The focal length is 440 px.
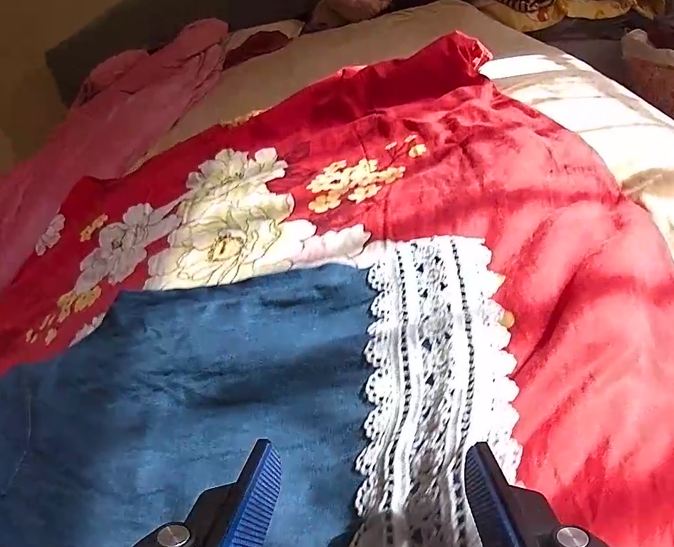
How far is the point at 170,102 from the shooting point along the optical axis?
3.687 ft

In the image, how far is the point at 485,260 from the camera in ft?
0.775

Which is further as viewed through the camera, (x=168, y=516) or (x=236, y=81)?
(x=236, y=81)

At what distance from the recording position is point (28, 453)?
275 millimetres

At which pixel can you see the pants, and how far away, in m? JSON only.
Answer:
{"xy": [177, 403], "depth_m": 0.253}

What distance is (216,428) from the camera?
0.225 metres

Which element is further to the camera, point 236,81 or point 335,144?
point 236,81

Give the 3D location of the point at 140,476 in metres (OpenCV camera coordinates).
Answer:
(-0.116, 0.111, 0.215)

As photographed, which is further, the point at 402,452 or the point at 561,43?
the point at 561,43

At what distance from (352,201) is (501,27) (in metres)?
0.840

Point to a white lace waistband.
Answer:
(433, 417)

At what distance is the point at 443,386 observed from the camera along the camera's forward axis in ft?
0.593

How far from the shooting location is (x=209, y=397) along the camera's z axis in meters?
0.247

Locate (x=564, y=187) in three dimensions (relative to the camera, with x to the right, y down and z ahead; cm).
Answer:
(16.9, -7.1, 29.7)

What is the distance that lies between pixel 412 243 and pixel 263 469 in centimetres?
18.7

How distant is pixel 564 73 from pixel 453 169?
358mm

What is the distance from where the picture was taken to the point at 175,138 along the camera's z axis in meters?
0.947

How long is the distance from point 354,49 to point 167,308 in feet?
3.138

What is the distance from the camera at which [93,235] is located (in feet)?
1.737
